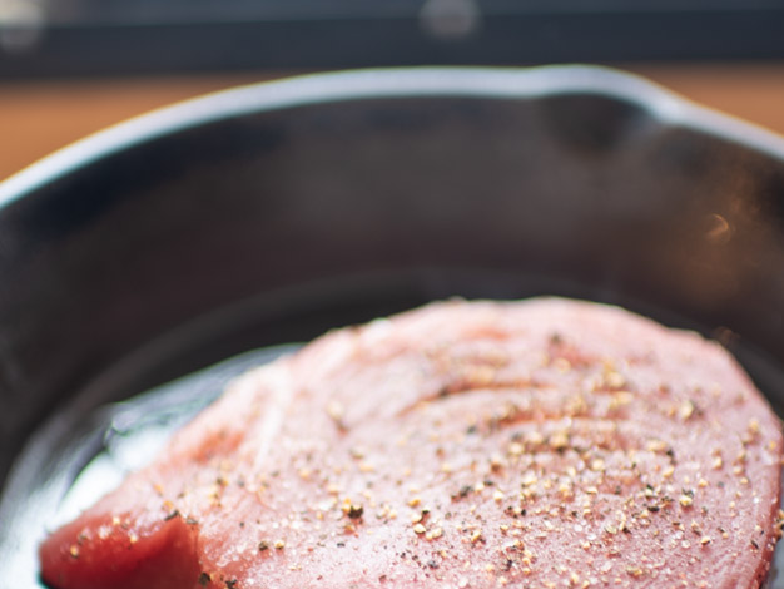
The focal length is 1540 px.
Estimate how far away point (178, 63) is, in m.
0.455
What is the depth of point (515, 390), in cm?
34.6
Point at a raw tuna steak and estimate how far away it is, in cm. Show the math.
Pixel: (477, 544)
Opposite edges: (51, 534), (763, 579)
Span in the image = √((763 − 51)² + (579 − 534)²) = 713 px
Actual span ≈ 14.8 cm
Distance from the camera = focal length × actual span / span in the image = 1540 × 14.8 / 713 = 32.0 cm
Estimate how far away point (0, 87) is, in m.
0.461
